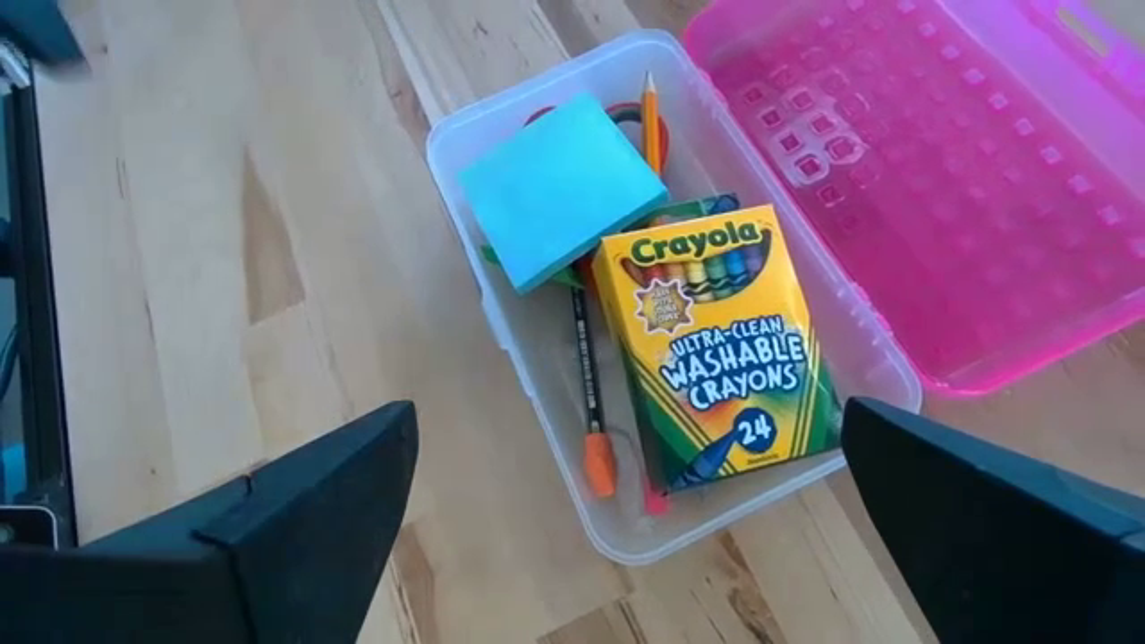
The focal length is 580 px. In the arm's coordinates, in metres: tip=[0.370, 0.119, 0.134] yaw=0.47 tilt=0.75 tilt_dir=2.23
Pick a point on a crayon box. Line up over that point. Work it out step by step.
Crayon box: at (723, 349)
Going straight down, the gripper lands at: (662, 485)
Gap right in the image ≈ 0.024 m
Gap up in the image ≈ 0.047 m
Image right, in the arm's axes = (cos(yaw), sin(yaw)) = (cos(0.47), sin(0.47)) = (0.892, 0.453)
Image up, in the arm's axes = (-sin(yaw), cos(yaw)) = (-0.453, 0.892)
Move = gap right × image right + gap up × image up = 0.024 × (0.892, 0.453) + 0.047 × (-0.453, 0.892) = (0.000, 0.053) m
Goal = tip + move = (0.370, 0.119) + (0.000, 0.053) = (0.370, 0.172) m
Length of the move = √(0.000² + 0.053²) = 0.053 m
Lined up before moving (within 0.02 m)? 0.053 ≥ 0.02, so no
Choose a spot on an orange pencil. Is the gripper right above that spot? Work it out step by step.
Orange pencil: at (652, 117)
Going straight down, the gripper lands at: (662, 485)
Gap right in the image ≈ 0.002 m
Gap up in the image ≈ 0.166 m
Image right, in the arm's axes = (cos(yaw), sin(yaw)) = (cos(0.47), sin(0.47)) = (0.892, 0.453)
Image up, in the arm's axes = (-sin(yaw), cos(yaw)) = (-0.453, 0.892)
Move = gap right × image right + gap up × image up = 0.002 × (0.892, 0.453) + 0.166 × (-0.453, 0.892) = (-0.073, 0.149) m
Goal = tip + move = (0.370, 0.119) + (-0.073, 0.149) = (0.297, 0.268) m
Length of the move = √((-0.073)² + 0.149²) = 0.166 m
Lined up (within 0.02 m)? 0.166 ≥ 0.02, so no
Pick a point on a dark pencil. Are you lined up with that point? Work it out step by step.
Dark pencil: at (585, 387)
Going straight down, the gripper lands at: (662, 485)
Gap right in the image ≈ -0.033 m
Gap up in the image ≈ 0.046 m
Image right, in the arm's axes = (cos(yaw), sin(yaw)) = (cos(0.47), sin(0.47)) = (0.892, 0.453)
Image up, in the arm's axes = (-sin(yaw), cos(yaw)) = (-0.453, 0.892)
Move = gap right × image right + gap up × image up = -0.033 × (0.892, 0.453) + 0.046 × (-0.453, 0.892) = (-0.050, 0.026) m
Goal = tip + move = (0.370, 0.119) + (-0.050, 0.026) = (0.320, 0.145) m
Length of the move = √((-0.050)² + 0.026²) = 0.056 m
Lined up (within 0.02 m)? 0.056 ≥ 0.02, so no
